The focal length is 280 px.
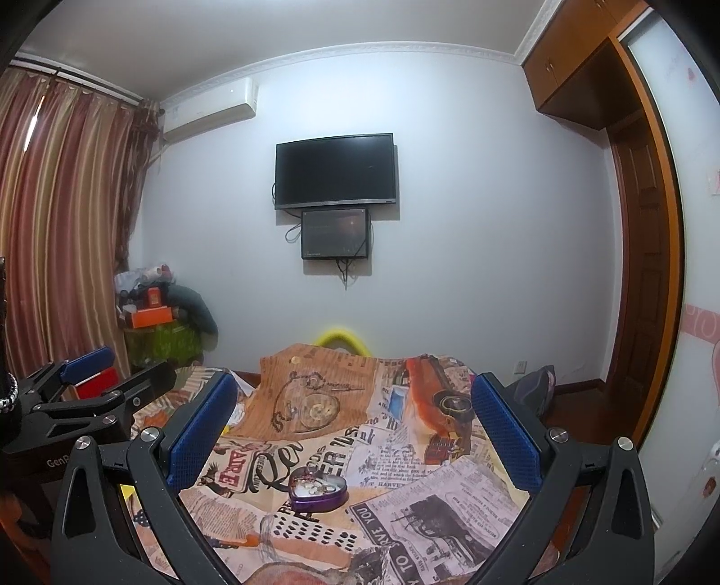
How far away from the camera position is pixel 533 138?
134.9 cm

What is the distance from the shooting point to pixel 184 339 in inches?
64.21

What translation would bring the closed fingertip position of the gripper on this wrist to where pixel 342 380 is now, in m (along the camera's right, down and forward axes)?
(-0.027, 0.234, 0.749)

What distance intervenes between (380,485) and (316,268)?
1398mm

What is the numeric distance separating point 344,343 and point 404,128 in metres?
1.403

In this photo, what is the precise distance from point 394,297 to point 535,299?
941 millimetres

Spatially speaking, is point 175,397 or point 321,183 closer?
point 175,397

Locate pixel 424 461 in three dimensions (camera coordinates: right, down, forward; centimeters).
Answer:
(14.7, 32.5, 47.0)

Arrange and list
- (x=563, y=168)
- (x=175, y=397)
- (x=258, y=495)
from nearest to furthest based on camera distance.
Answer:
(x=258, y=495) → (x=175, y=397) → (x=563, y=168)

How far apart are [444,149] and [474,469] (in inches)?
65.27

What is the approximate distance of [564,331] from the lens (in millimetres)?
1506

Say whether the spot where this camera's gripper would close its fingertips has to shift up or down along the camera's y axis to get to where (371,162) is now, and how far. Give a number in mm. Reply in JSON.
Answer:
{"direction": "up", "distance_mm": 823}

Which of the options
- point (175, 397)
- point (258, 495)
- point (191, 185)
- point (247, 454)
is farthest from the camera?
point (191, 185)

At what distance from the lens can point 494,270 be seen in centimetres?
153.1

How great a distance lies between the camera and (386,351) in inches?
67.11

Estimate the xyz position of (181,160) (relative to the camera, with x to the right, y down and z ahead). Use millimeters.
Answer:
(-1358, -1095, 1728)

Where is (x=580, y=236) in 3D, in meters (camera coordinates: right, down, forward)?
(1.578, -0.416, 1.389)

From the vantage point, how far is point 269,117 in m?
1.590

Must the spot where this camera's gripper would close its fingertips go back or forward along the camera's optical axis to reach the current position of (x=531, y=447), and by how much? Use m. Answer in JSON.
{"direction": "back", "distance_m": 0.062}

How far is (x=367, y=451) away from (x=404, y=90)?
1947mm

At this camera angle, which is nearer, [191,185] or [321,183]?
[321,183]

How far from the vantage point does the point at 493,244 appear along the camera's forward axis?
59.42 inches

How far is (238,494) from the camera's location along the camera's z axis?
38.0cm

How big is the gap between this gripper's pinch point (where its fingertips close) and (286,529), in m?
0.359

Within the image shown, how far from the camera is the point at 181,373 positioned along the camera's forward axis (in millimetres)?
1198

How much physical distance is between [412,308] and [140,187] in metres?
2.390

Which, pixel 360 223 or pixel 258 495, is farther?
pixel 360 223
